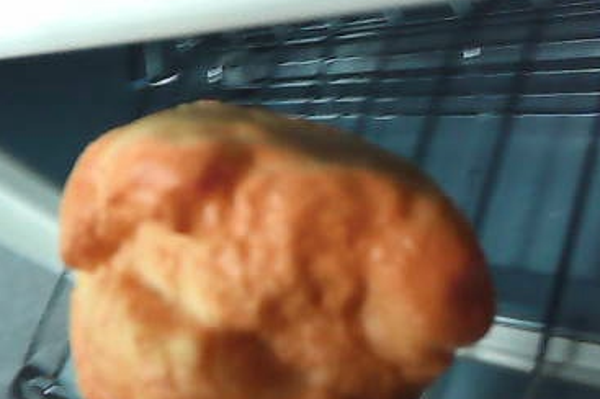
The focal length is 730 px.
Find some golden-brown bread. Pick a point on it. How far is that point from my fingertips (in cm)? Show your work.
Where the fingertips would meet: pixel (241, 383), depth ~ 12.3 cm
Golden-brown bread: pixel (282, 282), depth ~ 7.7 cm
Forward = object depth - fingertip depth = 7.7 - 12.3 = -4.6 cm
Right of the fingertips ~ 0.4 cm
Down from the fingertips ~ -2.2 cm
Straight-line distance = sqrt(forward**2 + right**2 + down**2) = sqrt((-4.6)**2 + 0.4**2 + (-2.2)**2) = 5.1 cm
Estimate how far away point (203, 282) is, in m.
0.078
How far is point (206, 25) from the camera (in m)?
0.093
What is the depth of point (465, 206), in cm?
27.1
